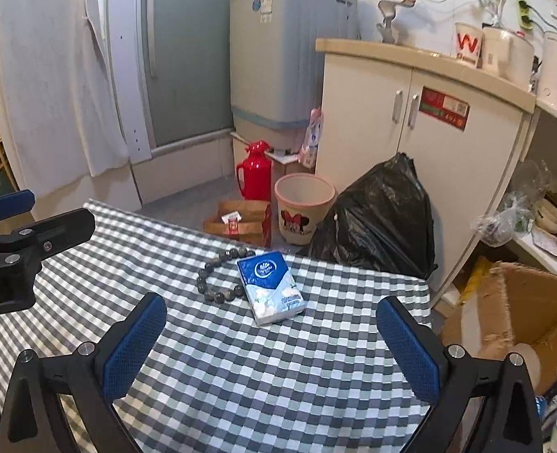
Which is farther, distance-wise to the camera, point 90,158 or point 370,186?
point 90,158

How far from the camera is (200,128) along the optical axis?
123.9 centimetres

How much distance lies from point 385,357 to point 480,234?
551 millimetres

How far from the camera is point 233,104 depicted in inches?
46.26

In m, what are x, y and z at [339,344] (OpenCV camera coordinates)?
(0.061, 0.117, 0.227)

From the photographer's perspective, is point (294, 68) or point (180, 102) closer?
point (294, 68)

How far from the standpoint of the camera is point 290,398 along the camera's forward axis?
0.184 m

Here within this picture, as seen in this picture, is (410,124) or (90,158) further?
(90,158)

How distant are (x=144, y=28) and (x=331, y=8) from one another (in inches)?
32.08

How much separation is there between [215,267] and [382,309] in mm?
237

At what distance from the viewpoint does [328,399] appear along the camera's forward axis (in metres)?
0.182

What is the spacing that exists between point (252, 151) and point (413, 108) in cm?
61.8

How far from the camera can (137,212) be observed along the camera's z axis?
1212 millimetres

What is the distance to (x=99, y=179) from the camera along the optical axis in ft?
3.242

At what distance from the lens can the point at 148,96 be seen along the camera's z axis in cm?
97.1

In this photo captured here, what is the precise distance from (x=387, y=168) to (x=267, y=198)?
1.841 ft

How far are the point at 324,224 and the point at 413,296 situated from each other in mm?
579

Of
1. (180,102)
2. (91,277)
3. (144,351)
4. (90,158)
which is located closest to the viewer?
(144,351)

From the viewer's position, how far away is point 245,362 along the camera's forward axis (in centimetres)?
21.1

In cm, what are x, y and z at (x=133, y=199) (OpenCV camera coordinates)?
(-76.5, -14.3, 117.6)

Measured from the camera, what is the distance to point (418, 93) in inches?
21.76

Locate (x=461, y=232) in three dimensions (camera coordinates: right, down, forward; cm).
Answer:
(53.3, 2.0, 59.8)

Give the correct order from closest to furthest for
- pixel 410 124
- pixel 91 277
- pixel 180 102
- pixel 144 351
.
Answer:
pixel 144 351 < pixel 91 277 < pixel 410 124 < pixel 180 102
